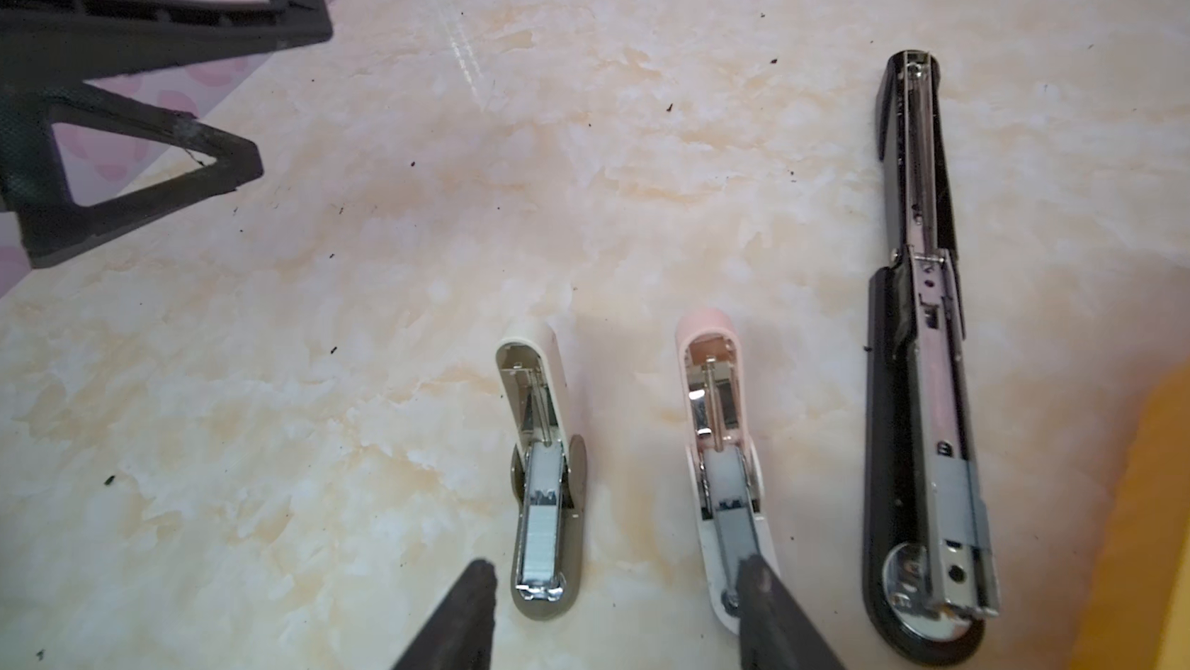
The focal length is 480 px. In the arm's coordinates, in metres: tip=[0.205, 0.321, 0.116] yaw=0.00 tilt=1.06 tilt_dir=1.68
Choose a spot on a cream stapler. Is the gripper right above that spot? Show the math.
Cream stapler: at (540, 474)
Where the gripper would land: (662, 612)
Offset right in the picture ≈ -0.046 m
Offset up in the picture ≈ 0.047 m
Picture right, in the arm's axes = (cos(yaw), sin(yaw)) = (cos(0.00), sin(0.00)) = (1.000, 0.000)
Picture up, in the arm's axes = (-sin(yaw), cos(yaw)) = (0.000, 1.000)
Move = offset right × picture right + offset up × picture up = -0.046 × (1.000, 0.000) + 0.047 × (0.000, 1.000) = (-0.046, 0.047) m
Target = tip + move = (0.205, 0.321) + (-0.046, 0.047) = (0.159, 0.368) m
Length of the move = √((-0.046)² + 0.047²) = 0.066 m
Lined up (within 0.02 m)? 0.066 ≥ 0.02, so no
